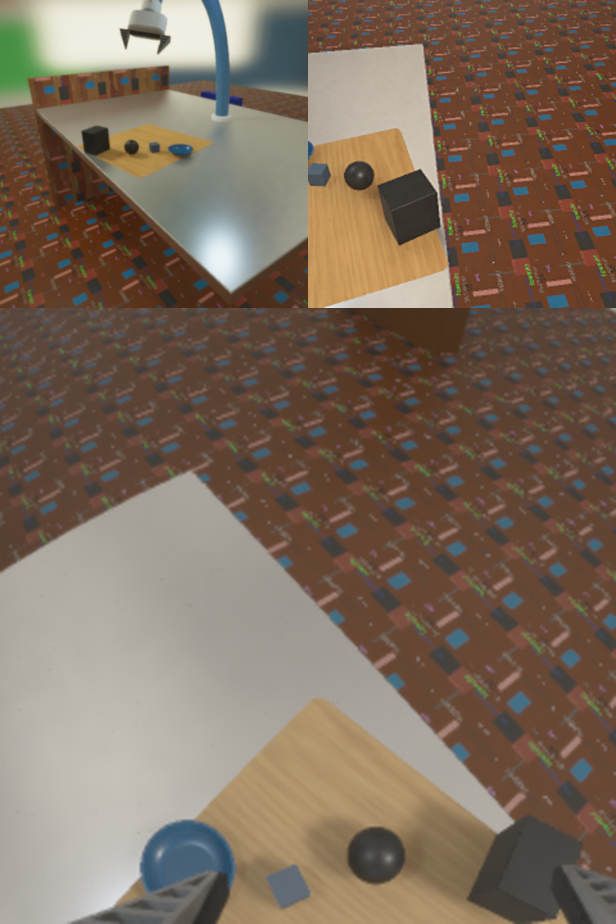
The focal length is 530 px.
camera range to pixel 252,676 (centimeters) ... 53
camera range to the box near 525,870 (centimeters) ... 34
camera range to the bowl near 183,854 (centimeters) ... 42
camera range to pixel 64,785 (centimeters) ... 46
camera range to the ball near 375,856 (centimeters) ... 38
camera range to pixel 391,397 (centimeters) ... 212
nearer the camera, the cube near 287,887 or pixel 391,420 ... cube near 287,887
farther from viewpoint pixel 597,515 vs pixel 356,631 ... pixel 597,515
